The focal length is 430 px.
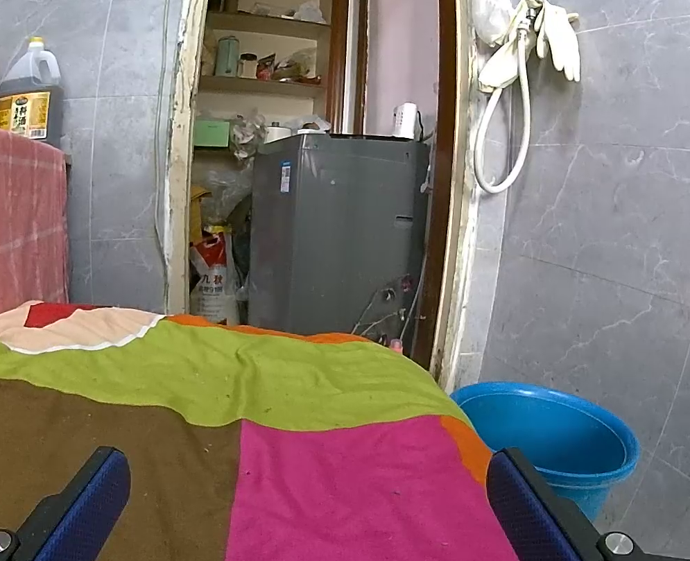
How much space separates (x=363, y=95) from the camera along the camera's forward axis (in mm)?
2003

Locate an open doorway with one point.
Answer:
[316, 139]

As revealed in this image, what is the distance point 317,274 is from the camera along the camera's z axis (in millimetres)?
1345

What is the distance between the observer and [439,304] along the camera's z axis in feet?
3.80

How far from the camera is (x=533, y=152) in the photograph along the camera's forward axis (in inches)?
39.26

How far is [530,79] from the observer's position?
975 millimetres

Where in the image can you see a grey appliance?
[337,229]

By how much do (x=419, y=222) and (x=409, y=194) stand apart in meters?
0.11

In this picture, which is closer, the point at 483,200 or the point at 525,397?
the point at 525,397

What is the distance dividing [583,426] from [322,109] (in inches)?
80.46

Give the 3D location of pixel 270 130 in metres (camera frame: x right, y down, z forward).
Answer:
(-0.354, -0.757, 2.012)

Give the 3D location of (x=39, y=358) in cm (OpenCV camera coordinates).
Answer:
(-25.3, 5.9, 28.3)

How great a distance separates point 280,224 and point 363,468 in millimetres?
1196

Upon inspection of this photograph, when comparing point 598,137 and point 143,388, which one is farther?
point 598,137

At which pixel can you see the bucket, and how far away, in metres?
(552, 437), 0.561 metres

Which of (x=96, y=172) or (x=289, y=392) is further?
(x=96, y=172)

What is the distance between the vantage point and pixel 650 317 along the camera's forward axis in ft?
2.26

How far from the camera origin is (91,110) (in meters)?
0.69

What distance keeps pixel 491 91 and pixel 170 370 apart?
0.93 metres

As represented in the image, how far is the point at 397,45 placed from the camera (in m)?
1.67
